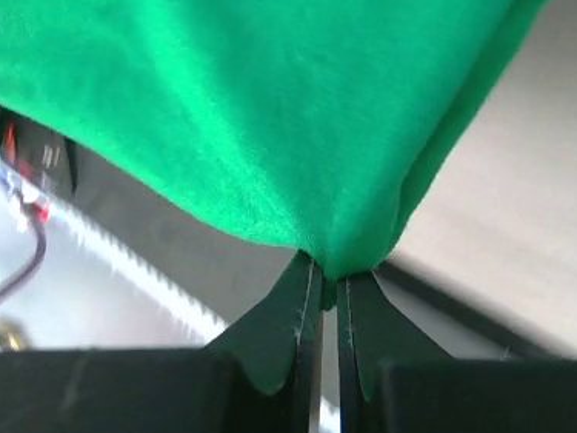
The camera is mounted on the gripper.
- depth to the spot at <377, 0>: 16 cm.
- the spot at <93, 321> observed depth: 58 cm.
- the spot at <414, 65> depth from viewpoint: 15 cm.
